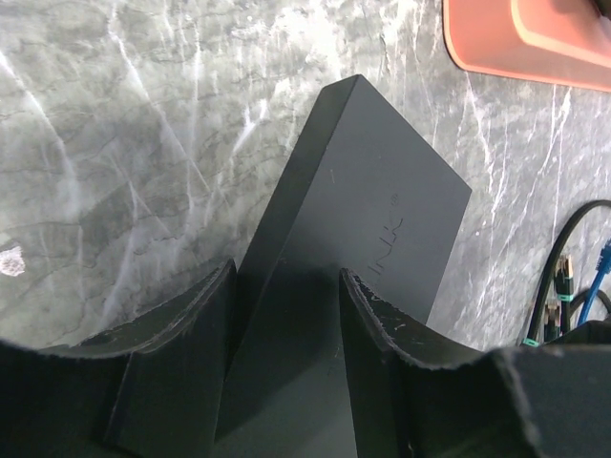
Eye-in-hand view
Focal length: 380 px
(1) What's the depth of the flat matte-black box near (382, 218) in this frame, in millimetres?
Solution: 167mm
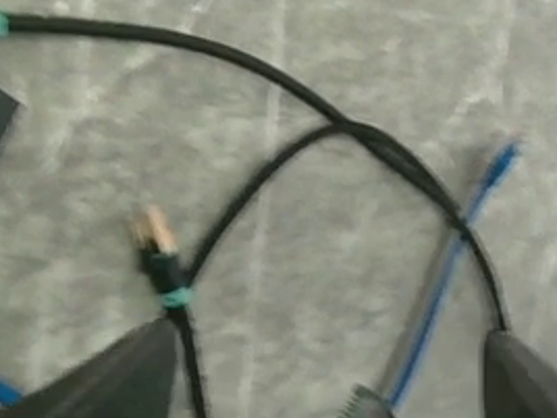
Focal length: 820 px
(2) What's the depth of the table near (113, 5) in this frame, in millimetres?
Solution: 356mm
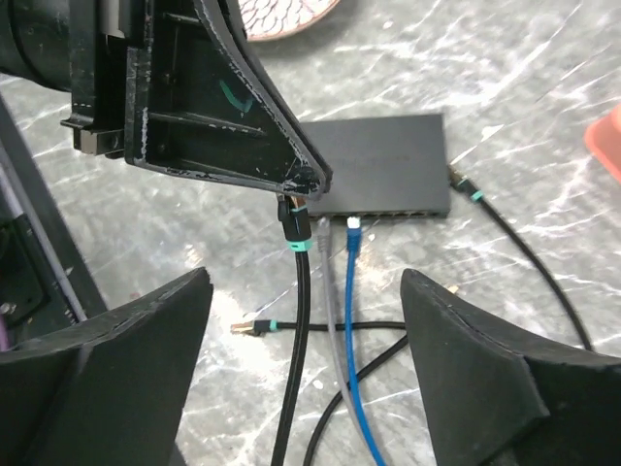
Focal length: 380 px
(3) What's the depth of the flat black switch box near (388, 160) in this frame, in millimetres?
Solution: 361mm
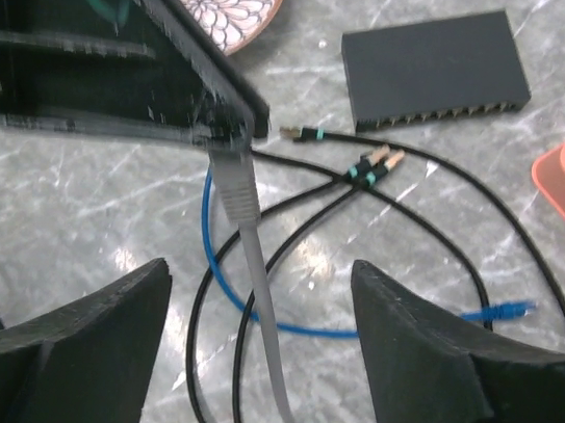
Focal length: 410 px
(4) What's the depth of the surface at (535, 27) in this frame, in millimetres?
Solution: 421mm
